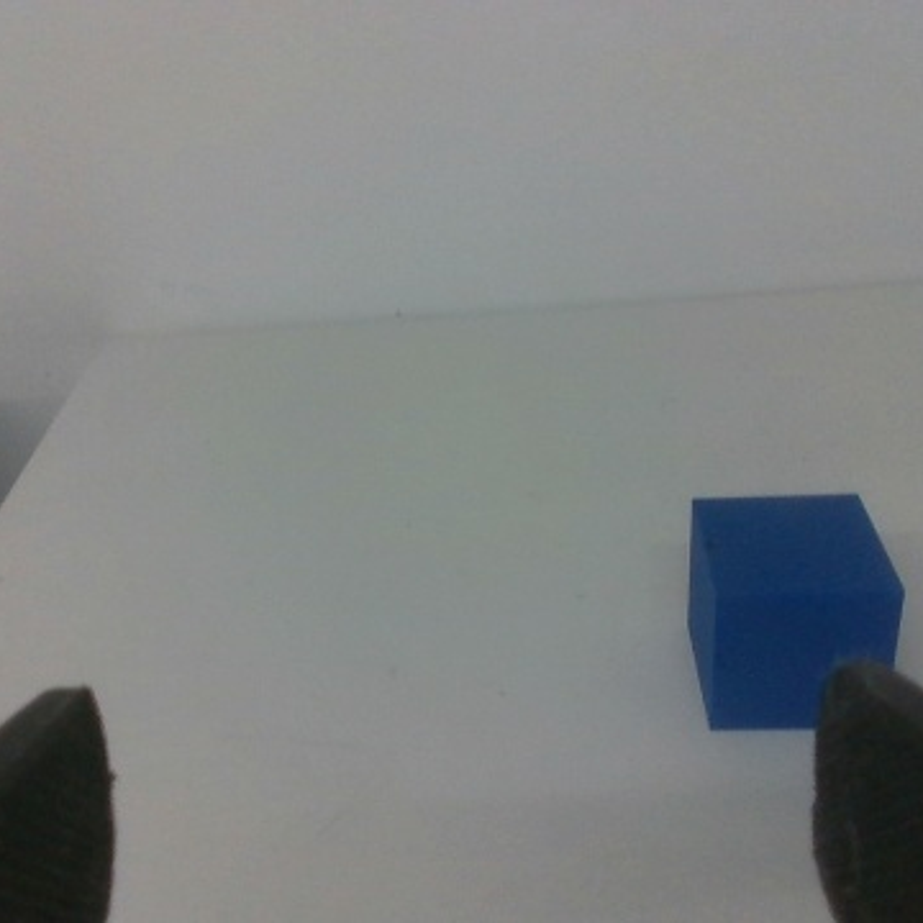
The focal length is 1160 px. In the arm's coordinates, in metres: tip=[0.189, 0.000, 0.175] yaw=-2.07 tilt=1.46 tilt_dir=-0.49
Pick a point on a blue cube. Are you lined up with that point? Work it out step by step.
Blue cube: at (798, 588)
Going straight down, the gripper lands: below the image
Offset right in the image ~ 0.085 m
Offset up in the image ~ 0.165 m
Image right, in the arm's axes = (cos(yaw), sin(yaw)) = (cos(-2.07), sin(-2.07)) = (-0.479, -0.878)
Image up, in the arm's axes = (-sin(yaw), cos(yaw)) = (0.878, -0.479)
Move = offset right * image right + offset up * image up = 0.085 * (-0.479, -0.878) + 0.165 * (0.878, -0.479) = (0.104, -0.154) m
Goal = tip + move = (0.189, 0.000) + (0.104, -0.154) = (0.293, -0.154) m
Distance to move = sqrt(0.104**2 + (-0.154)**2) = 0.186 m
Lined up (within 0.02 m)? 0.186 >= 0.02, so no
